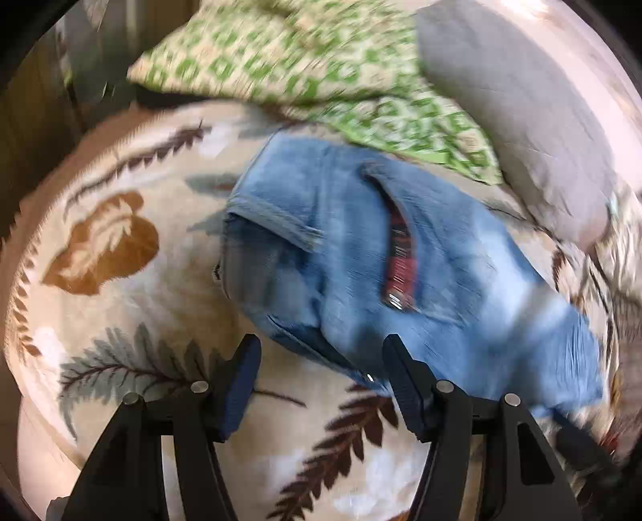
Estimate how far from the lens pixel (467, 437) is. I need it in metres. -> 0.048 m
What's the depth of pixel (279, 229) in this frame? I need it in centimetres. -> 11.6 cm
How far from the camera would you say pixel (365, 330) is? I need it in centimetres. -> 12.5 cm
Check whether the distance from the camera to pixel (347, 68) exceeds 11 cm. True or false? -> true
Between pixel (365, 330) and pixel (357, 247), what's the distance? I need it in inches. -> 1.7 in
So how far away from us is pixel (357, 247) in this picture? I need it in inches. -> 5.1 in
